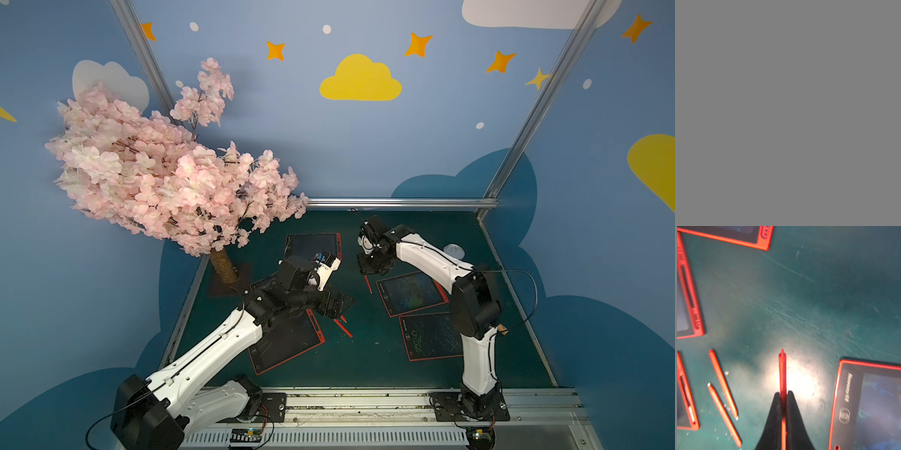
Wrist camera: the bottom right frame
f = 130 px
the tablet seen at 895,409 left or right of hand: Right
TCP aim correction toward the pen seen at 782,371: Right by 0.000 meters; up by 0.026 meters
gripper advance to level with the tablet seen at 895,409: 0.038 meters
